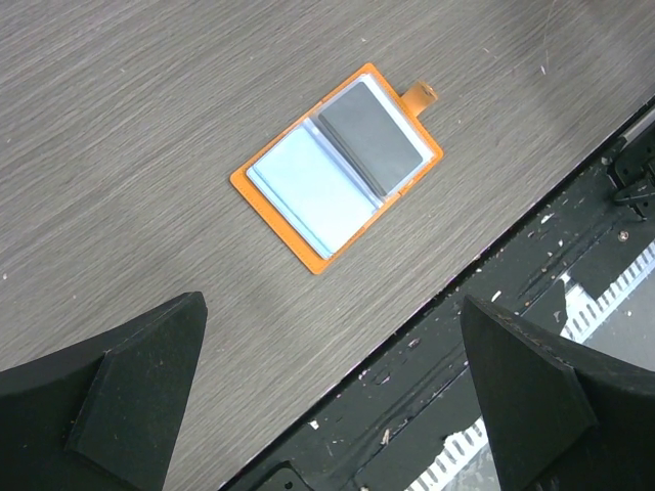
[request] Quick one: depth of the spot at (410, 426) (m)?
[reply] 0.372 m
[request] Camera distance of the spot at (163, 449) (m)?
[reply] 0.115 m
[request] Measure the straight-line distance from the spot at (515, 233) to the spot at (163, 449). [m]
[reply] 0.379 m
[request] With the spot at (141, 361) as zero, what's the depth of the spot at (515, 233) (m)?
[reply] 0.314 m
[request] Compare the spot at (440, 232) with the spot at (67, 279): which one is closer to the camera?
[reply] the spot at (67, 279)
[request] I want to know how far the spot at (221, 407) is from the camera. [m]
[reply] 0.339 m
